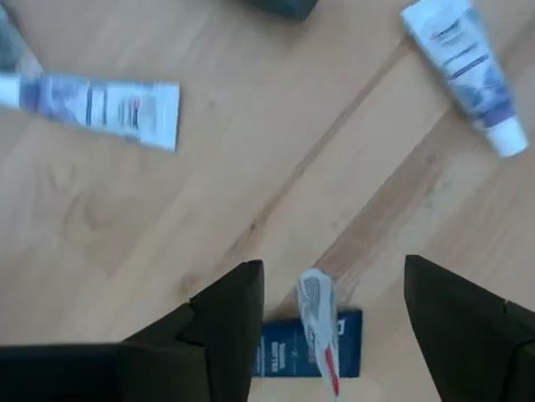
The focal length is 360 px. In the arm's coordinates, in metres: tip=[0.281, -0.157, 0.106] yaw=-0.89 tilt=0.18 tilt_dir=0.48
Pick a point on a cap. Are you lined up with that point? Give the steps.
Cap: pixel (507, 139)
Going straight down, the gripper lands at: (309, 203)
Error right in the image ~ 0.110 m
Error up in the image ~ 0.039 m
Image right, in the arm's axes = (cos(yaw), sin(yaw)) = (cos(-0.89), sin(-0.89)) = (0.629, -0.777)
Image up, in the arm's axes = (-sin(yaw), cos(yaw)) = (0.777, 0.629)
Move = error right * image right + error up * image up = 0.110 * (0.629, -0.777) + 0.039 * (0.777, 0.629) = (0.099, -0.061) m
Goal = tip + move = (0.281, -0.157) + (0.099, -0.061) = (0.380, -0.218) m
Distance to move = sqrt(0.099**2 + (-0.061)**2) = 0.116 m
Lined up (within 0.02 m)? 0.116 >= 0.02, so no
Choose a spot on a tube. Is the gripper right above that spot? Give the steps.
Tube: pixel (443, 21)
Going straight down, the gripper lands at: (309, 203)
Error right in the image ~ 0.074 m
Error up in the image ~ 0.102 m
Image right, in the arm's axes = (cos(yaw), sin(yaw)) = (cos(-0.89), sin(-0.89)) = (0.629, -0.777)
Image up, in the arm's axes = (-sin(yaw), cos(yaw)) = (0.777, 0.629)
Move = error right * image right + error up * image up = 0.074 * (0.629, -0.777) + 0.102 * (0.777, 0.629) = (0.126, 0.007) m
Goal = tip + move = (0.281, -0.157) + (0.126, 0.007) = (0.407, -0.150) m
Distance to move = sqrt(0.126**2 + 0.007**2) = 0.126 m
Lined up (within 0.02 m)? 0.126 >= 0.02, so no
